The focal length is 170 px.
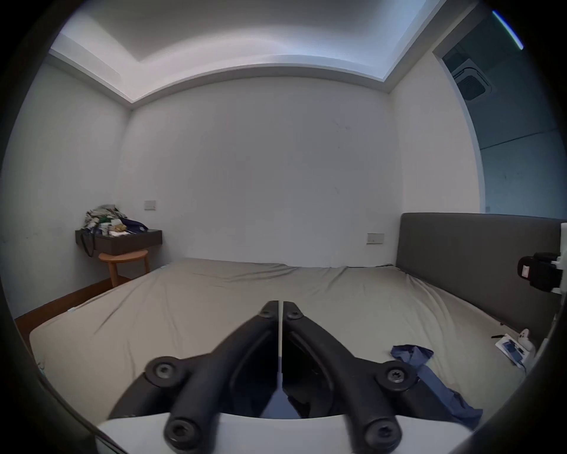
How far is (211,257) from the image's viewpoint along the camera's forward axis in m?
1.376

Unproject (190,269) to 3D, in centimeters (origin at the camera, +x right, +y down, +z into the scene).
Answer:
(-69.3, 30.6, 110.8)

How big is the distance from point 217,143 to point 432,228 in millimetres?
1863

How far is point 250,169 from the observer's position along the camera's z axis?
1.323m

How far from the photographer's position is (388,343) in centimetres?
43.0

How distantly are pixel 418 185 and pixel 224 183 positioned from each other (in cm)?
164.7

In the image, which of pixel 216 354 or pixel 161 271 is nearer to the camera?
pixel 216 354

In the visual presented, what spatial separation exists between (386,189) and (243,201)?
125.9 cm

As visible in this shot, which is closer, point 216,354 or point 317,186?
point 216,354

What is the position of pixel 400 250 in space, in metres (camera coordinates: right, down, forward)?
(1.046, 0.205, 1.276)

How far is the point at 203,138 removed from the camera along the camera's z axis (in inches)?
51.38

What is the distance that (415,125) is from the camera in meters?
0.983

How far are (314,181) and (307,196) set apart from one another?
13.7cm

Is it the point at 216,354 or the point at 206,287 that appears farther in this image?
the point at 206,287

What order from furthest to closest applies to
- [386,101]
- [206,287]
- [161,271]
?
[386,101] > [161,271] > [206,287]

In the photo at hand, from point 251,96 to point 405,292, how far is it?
2.011 meters

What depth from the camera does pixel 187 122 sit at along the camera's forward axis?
1292mm

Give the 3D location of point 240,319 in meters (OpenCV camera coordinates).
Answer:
(-0.177, 0.369, 0.603)

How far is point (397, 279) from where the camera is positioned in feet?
3.327

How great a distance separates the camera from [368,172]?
4.279 feet

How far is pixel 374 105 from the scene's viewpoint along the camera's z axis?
1244 millimetres

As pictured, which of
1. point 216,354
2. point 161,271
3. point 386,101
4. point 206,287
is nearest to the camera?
point 216,354

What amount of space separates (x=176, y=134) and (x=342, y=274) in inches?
78.62
